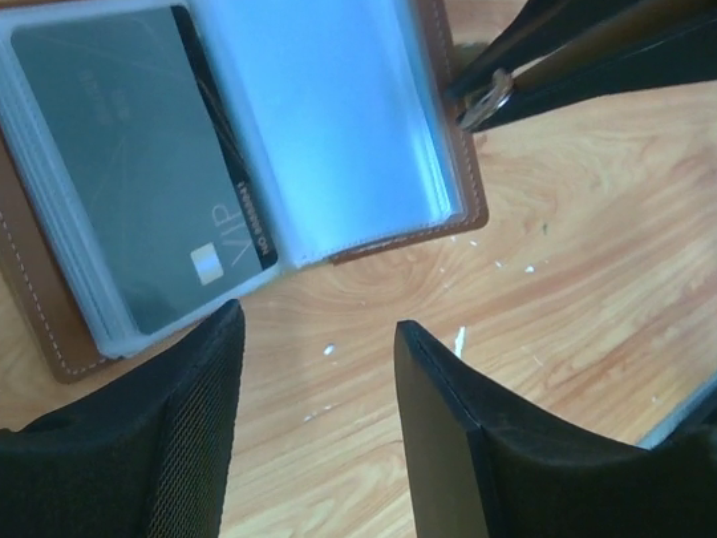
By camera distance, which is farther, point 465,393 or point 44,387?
point 44,387

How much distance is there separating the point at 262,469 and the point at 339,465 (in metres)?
0.04

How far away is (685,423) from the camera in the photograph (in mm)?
424

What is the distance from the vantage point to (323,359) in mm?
219

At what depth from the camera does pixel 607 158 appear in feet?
1.16

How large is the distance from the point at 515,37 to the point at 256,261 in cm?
9.7

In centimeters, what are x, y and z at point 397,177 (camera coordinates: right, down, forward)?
(1.1, -2.7, 17.1)

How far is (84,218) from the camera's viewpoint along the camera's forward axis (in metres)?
0.14

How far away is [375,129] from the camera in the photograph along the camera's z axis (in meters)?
0.17

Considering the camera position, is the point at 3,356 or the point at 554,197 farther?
the point at 554,197

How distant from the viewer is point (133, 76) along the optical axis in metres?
0.15

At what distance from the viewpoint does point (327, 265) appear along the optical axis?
0.22 m

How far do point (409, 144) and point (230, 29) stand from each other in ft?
0.21

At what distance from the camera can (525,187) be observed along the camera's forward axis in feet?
0.99

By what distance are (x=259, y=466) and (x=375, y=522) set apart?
0.210ft

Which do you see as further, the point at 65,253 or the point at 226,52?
the point at 226,52

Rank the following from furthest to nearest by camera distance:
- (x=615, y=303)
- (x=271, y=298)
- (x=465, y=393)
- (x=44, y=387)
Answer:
(x=615, y=303) → (x=271, y=298) → (x=44, y=387) → (x=465, y=393)

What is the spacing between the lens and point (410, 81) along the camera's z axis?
0.550ft

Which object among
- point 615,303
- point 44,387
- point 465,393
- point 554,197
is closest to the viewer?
point 465,393

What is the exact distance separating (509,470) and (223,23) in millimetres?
152

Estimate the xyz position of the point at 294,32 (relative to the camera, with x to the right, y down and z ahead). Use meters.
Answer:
(-0.019, -0.070, 0.167)

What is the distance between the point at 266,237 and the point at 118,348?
0.183 feet

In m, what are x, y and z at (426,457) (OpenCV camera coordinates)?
(0.012, 0.034, 0.105)
